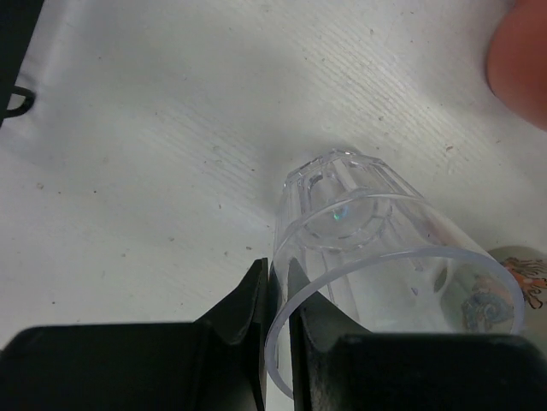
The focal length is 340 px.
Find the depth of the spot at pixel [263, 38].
Estimated at 16.9 centimetres.
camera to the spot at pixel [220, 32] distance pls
The depth is 16.8 centimetres.
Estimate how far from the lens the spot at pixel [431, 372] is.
Depth: 3.1 centimetres.
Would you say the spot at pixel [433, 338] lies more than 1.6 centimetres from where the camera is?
yep
